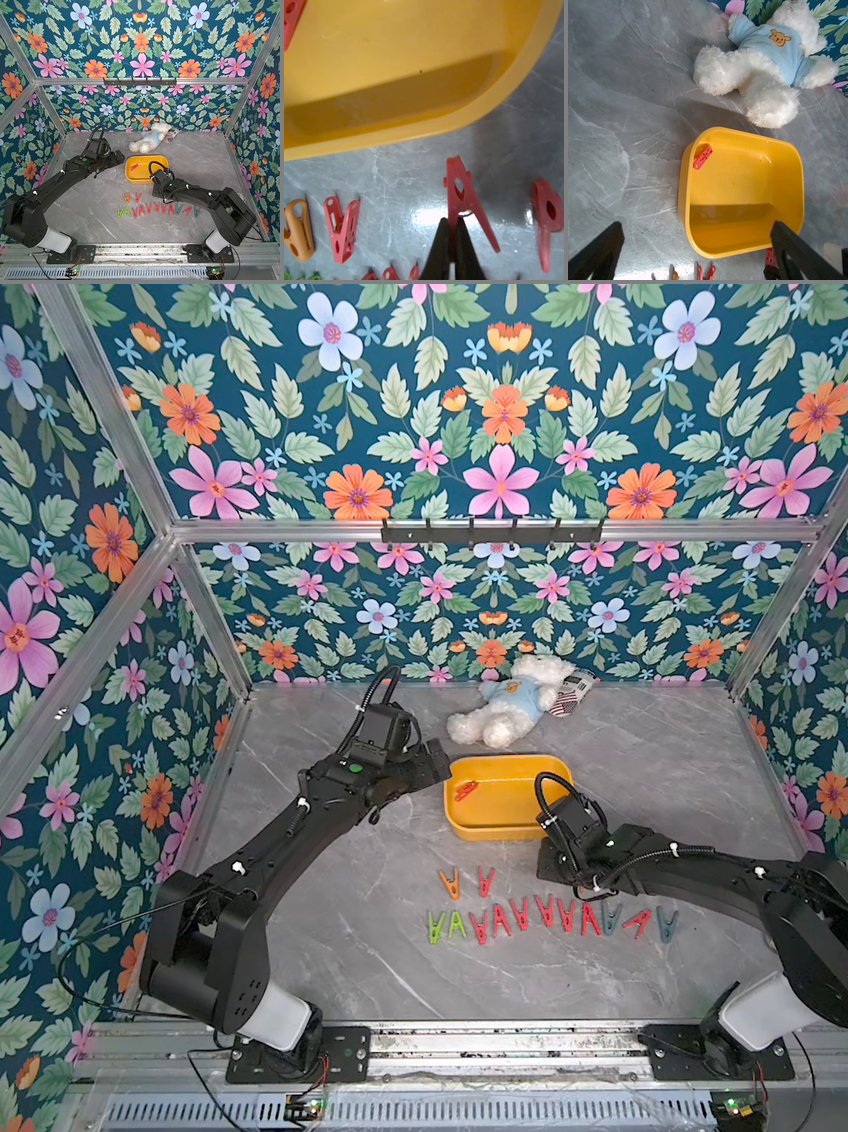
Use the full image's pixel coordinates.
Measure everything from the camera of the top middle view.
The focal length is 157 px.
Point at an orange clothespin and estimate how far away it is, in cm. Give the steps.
Pixel: (292, 230)
Opposite edges: (284, 208), (314, 248)
Apparent size = sqrt((314 - 284)^2 + (248 - 208)^2) = 50 px
Actual size: about 5.0 cm
Distance = focal length * actual size / apparent size = 157 * 5.0 / 50 = 15.7 cm
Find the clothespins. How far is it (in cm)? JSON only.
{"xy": [340, 250], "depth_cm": 14.1}
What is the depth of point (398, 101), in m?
0.128
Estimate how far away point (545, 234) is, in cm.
10.2
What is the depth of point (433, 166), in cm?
12.7
